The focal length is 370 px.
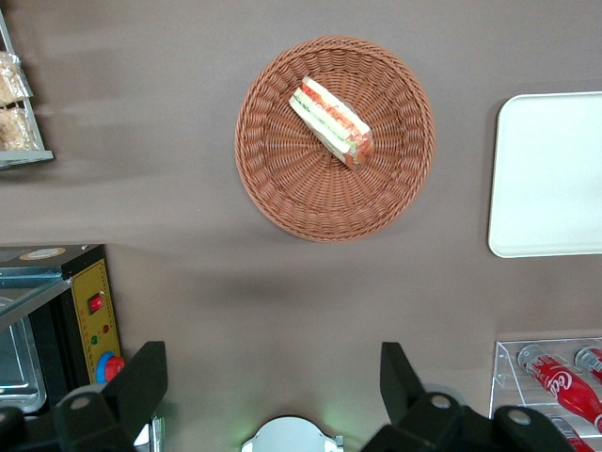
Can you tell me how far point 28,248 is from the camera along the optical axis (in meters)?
0.617

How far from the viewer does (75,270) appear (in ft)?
1.778

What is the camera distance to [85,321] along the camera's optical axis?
0.561 metres

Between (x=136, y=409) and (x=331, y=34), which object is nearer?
(x=136, y=409)

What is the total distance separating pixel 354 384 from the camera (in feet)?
2.286

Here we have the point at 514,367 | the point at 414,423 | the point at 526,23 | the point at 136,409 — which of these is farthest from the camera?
the point at 514,367

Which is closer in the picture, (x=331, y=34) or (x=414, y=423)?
(x=414, y=423)

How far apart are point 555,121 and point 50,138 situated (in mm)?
815

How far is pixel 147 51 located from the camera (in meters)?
0.557

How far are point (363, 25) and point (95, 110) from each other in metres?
0.440

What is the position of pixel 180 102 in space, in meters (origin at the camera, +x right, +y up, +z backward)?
(-0.196, 0.204, -0.575)

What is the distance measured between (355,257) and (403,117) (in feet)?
0.796

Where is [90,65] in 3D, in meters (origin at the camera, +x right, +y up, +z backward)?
(-0.330, 0.256, -0.562)

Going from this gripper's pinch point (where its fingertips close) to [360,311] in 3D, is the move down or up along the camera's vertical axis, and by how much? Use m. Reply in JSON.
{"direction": "down", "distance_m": 0.093}

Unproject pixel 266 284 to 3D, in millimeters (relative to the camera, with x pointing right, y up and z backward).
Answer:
(-66, -96, -648)

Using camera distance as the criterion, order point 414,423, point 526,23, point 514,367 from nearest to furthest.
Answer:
1. point 414,423
2. point 526,23
3. point 514,367

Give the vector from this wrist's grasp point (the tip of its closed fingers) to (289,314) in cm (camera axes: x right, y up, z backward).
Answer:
(-1.4, -10.0, -49.9)

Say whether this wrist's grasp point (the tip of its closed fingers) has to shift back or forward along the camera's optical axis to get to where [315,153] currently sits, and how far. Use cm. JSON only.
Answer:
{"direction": "forward", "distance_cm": 42.0}

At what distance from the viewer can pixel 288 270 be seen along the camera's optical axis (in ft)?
2.106

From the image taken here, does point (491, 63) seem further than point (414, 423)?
Yes

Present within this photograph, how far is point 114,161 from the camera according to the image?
23.49 inches

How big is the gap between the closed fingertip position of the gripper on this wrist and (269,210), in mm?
412

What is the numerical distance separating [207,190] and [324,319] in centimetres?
30.7

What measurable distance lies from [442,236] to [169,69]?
20.56 inches

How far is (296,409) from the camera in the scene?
2.328 feet

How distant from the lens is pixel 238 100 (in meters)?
0.575

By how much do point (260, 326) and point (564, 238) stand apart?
21.94 inches
